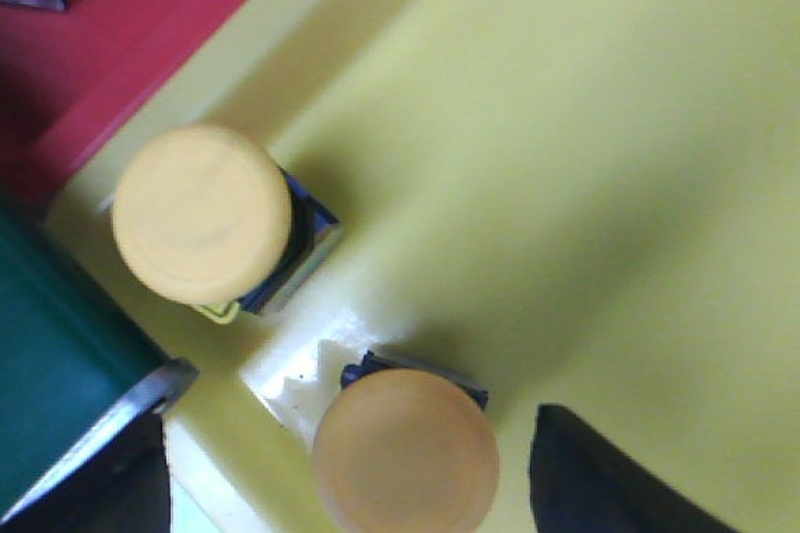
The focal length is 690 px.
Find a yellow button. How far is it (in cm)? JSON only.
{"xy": [202, 203], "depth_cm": 14.6}
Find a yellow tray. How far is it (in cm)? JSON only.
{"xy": [550, 147], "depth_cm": 21.2}
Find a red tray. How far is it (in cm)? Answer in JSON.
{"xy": [34, 87], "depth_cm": 23.0}
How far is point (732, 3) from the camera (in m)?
0.207
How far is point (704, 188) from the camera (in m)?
0.207
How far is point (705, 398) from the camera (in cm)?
20.5
